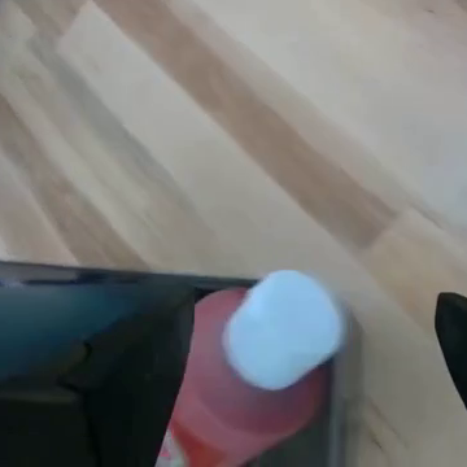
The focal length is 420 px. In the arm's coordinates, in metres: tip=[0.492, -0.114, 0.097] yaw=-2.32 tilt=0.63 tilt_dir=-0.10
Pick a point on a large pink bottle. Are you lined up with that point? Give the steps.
Large pink bottle: pixel (270, 326)
Going straight down, the gripper lands at: (328, 305)
Gap right in the image ~ -0.014 m
Gap up in the image ~ -0.006 m
Image right, in the arm's axes = (cos(yaw), sin(yaw)) = (cos(-2.32), sin(-2.32)) = (-0.681, -0.732)
Image up, in the arm's axes = (-sin(yaw), cos(yaw)) = (0.732, -0.681)
Move = gap right * image right + gap up * image up = -0.014 * (-0.681, -0.732) + (-0.006) * (0.732, -0.681) = (0.005, 0.014) m
Target = tip + move = (0.492, -0.114) + (0.005, 0.014) = (0.497, -0.100) m
Distance to move = sqrt(0.005**2 + 0.014**2) = 0.015 m
Lined up (within 0.02 m)? 0.015 < 0.02, so yes
